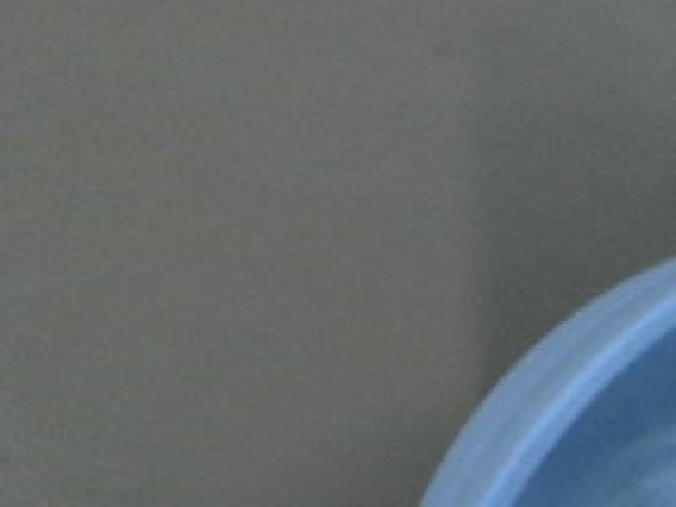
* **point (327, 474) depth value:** 20.2 cm
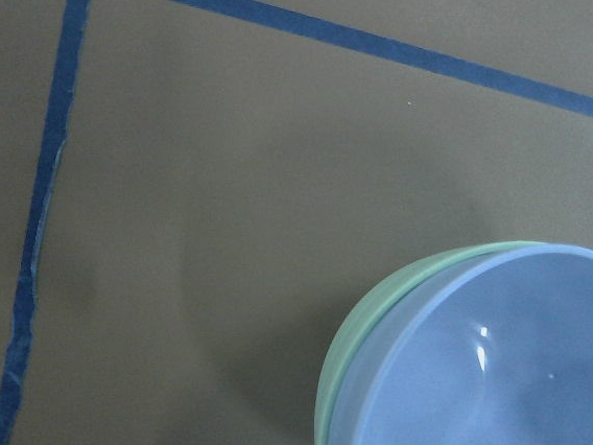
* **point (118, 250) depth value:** 21.3 cm
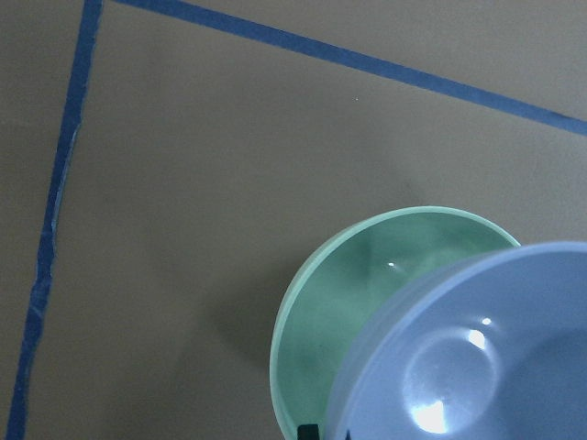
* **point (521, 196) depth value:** 28.7 cm
